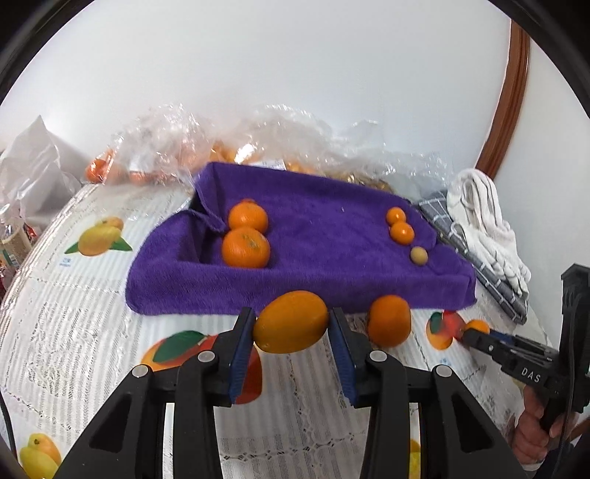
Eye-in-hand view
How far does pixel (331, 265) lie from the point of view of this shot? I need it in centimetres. 22.8
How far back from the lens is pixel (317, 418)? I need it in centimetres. 11.8
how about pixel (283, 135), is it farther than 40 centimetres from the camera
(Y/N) N
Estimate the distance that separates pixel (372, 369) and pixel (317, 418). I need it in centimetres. 8.2
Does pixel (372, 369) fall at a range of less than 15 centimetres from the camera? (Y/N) Y
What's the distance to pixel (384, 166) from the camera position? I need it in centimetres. 35.2
